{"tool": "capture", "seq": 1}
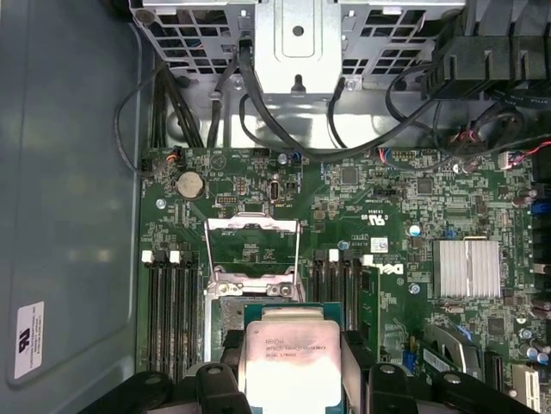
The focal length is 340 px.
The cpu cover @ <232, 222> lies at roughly 21.5 cm from the camera.
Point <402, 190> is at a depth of 26.2 cm.
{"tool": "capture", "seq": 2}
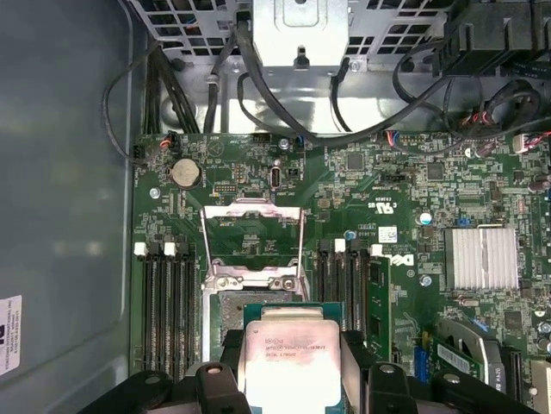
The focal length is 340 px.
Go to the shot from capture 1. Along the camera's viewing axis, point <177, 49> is 24.2 cm out.
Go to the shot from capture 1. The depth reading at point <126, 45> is 24.4 cm.
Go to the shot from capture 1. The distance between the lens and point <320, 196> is 26.4 cm.
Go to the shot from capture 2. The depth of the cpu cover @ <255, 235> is 24.6 cm.
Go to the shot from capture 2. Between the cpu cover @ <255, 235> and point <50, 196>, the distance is 12.8 cm.
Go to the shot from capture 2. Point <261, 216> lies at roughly 24.7 cm from the camera.
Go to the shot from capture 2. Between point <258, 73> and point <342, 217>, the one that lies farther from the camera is point <342, 217>.
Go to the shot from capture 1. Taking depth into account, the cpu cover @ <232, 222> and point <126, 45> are 15.3 cm apart.
